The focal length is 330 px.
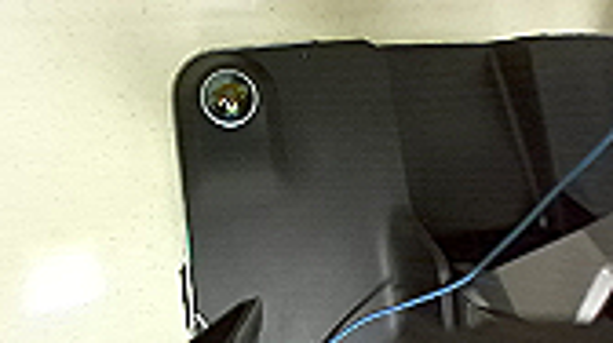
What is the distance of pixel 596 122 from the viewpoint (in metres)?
0.418

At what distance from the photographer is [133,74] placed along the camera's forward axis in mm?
567

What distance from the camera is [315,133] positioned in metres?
0.335

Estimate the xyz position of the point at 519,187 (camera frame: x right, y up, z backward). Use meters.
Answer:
(0.267, -0.020, -0.414)

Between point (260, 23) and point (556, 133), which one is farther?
point (260, 23)

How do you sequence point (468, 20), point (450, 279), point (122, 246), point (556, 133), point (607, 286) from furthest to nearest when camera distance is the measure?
point (468, 20) → point (122, 246) → point (556, 133) → point (450, 279) → point (607, 286)

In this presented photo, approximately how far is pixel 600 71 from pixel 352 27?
39.5 centimetres

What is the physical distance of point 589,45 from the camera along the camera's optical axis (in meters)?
0.430

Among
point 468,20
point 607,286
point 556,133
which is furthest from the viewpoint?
point 468,20

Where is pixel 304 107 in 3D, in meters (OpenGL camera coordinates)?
(-0.002, 0.065, -0.335)

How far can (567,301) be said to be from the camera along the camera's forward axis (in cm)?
22.6

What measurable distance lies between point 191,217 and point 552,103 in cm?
44.0

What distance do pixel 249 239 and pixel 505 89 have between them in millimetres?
379

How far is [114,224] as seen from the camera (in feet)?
1.854

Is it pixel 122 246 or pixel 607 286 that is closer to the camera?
pixel 607 286

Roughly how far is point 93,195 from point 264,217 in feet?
1.312

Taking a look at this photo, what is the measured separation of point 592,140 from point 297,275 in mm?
404

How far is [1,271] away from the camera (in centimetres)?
53.4

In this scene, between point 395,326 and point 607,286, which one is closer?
point 607,286

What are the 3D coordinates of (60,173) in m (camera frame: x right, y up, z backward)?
(-0.409, -0.003, -0.549)

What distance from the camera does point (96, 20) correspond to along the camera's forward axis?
1.819ft

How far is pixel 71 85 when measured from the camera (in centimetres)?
55.0

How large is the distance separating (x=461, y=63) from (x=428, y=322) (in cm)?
32.3
